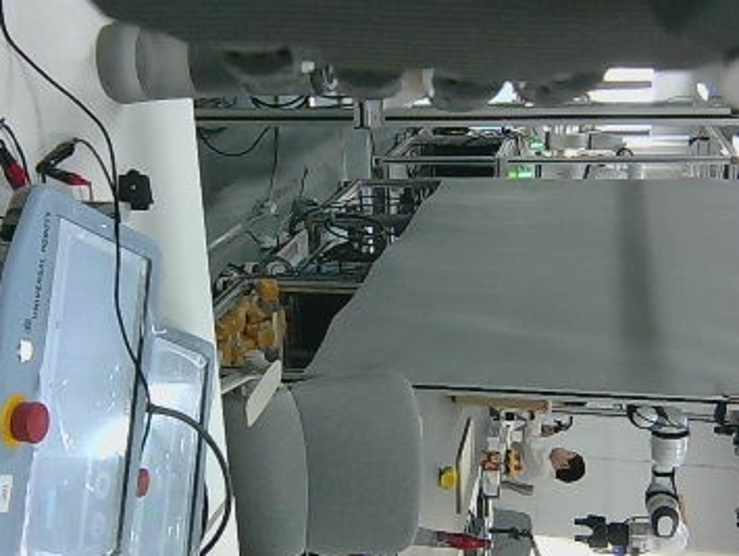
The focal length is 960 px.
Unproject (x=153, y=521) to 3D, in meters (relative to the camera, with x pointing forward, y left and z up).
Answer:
(0.941, 0.213, -0.240)

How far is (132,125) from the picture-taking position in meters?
1.034

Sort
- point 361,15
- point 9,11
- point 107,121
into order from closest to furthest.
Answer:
1. point 361,15
2. point 9,11
3. point 107,121

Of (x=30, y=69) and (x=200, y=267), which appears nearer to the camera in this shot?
(x=30, y=69)

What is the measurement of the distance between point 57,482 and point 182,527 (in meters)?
0.270

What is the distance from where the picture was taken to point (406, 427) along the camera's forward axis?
5.259ft

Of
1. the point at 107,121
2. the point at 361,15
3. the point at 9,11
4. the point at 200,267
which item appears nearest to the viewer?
the point at 361,15

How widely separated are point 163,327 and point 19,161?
0.215 m

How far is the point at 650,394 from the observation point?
1809mm

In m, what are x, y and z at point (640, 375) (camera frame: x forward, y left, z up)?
(1.887, -0.532, -0.193)

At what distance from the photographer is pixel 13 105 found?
822 mm

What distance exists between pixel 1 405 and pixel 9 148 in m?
0.243

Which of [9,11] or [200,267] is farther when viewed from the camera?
[200,267]

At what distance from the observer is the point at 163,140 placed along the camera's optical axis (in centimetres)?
110.5

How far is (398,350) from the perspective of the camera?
2.086m

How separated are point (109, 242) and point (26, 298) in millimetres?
130

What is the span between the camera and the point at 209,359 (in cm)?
106.9

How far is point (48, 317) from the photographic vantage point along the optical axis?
71.4 centimetres

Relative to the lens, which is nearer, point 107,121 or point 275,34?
point 275,34

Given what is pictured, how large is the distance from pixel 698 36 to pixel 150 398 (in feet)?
2.807

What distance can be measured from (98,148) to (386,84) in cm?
88.0

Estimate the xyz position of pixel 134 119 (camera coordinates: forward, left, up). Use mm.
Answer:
(1042, 253, 170)

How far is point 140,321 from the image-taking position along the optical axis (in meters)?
0.869
